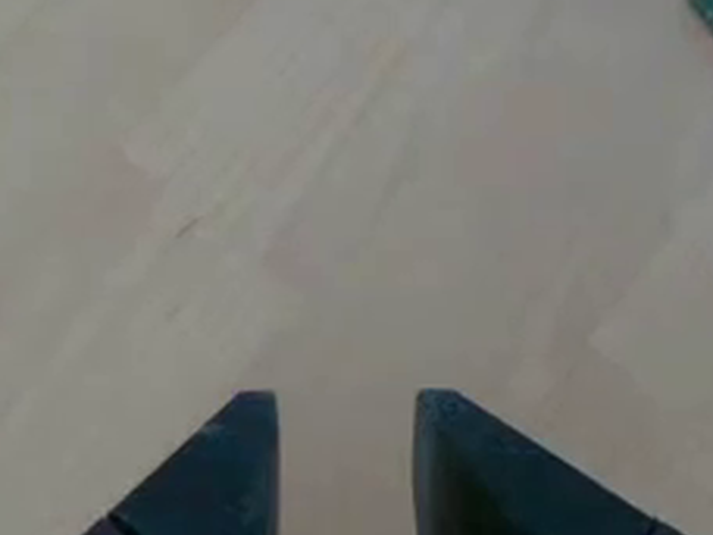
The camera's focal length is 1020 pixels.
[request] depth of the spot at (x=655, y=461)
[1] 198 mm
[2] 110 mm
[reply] [1]
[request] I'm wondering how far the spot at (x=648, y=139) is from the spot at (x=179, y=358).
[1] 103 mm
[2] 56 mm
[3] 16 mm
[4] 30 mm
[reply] [1]
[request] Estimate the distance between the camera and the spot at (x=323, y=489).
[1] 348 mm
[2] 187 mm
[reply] [2]
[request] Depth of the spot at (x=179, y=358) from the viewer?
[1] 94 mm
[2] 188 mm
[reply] [2]
